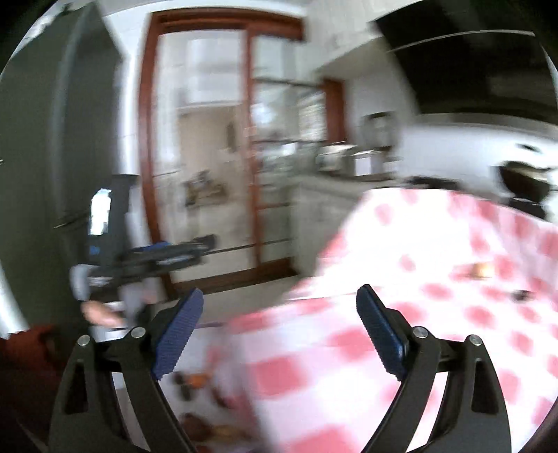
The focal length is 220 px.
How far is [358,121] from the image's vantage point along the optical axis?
142.5cm

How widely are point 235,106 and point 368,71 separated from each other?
1.021 metres

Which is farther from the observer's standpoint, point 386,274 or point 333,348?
point 386,274

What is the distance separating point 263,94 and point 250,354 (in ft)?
5.472

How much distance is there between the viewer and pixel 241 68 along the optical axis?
4.152 ft

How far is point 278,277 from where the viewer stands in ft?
5.655

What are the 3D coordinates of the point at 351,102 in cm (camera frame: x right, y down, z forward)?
(57.7, -103.9, 144.5)

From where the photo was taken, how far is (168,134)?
127.2 cm

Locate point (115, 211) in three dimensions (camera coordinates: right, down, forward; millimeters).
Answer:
(-144, -17, 148)

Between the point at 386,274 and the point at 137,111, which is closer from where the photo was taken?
the point at 386,274

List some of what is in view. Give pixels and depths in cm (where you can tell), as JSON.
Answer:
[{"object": "dark fridge", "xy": [52, 139]}, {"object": "wood-framed glass door", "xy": [216, 157]}, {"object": "pink-and-white checked cloth", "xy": [436, 314], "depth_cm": 29.0}]

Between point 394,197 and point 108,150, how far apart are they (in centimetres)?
148.6

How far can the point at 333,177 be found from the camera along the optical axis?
1311 mm

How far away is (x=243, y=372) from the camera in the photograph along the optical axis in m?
0.234

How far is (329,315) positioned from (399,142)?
123.2cm

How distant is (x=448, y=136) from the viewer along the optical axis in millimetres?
784

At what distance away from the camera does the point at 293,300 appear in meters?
0.374

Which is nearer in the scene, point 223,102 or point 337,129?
point 223,102
